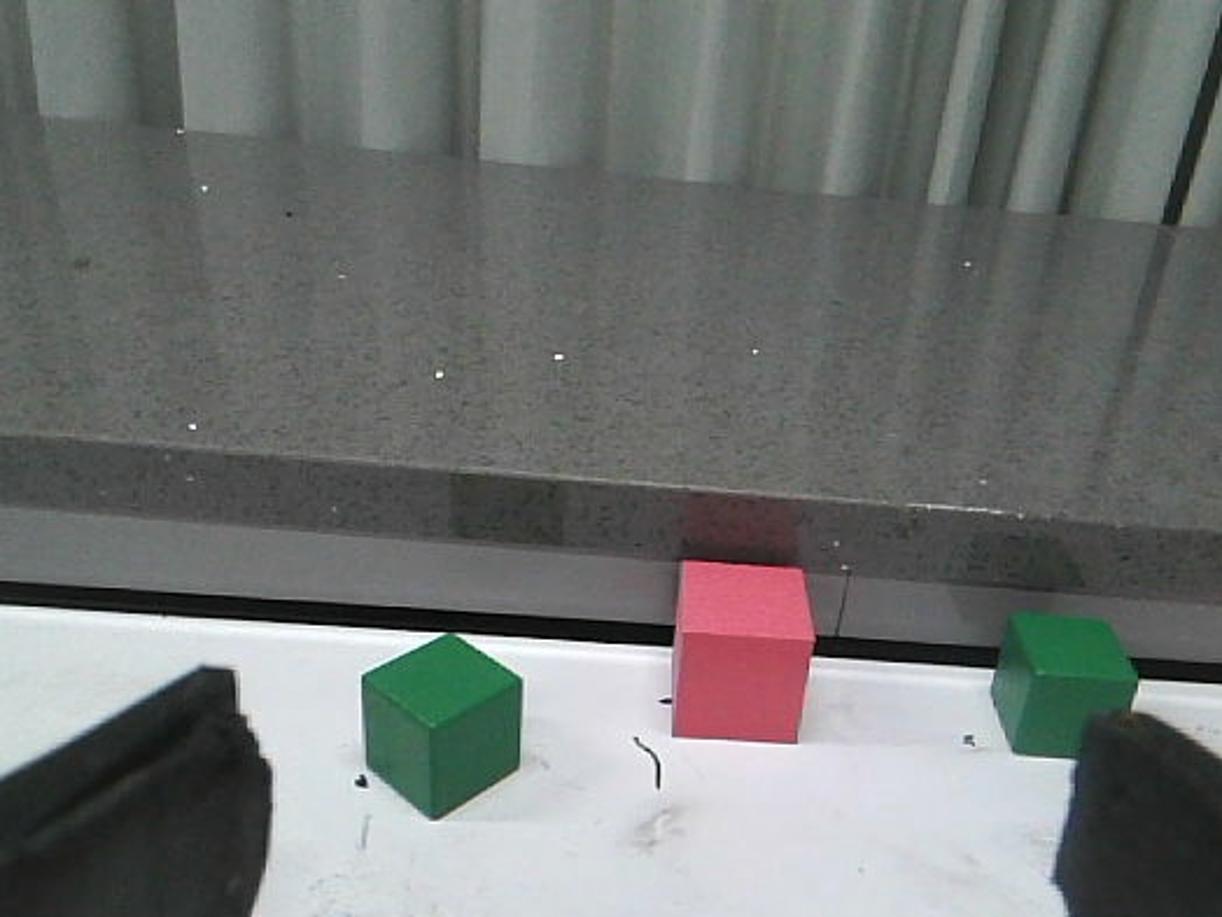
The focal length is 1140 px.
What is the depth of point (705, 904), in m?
0.45
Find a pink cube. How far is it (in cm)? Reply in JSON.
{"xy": [740, 649], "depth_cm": 50.2}
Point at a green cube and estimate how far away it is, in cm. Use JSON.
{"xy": [1064, 682], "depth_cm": 51.9}
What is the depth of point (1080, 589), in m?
0.57
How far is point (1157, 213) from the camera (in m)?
1.13
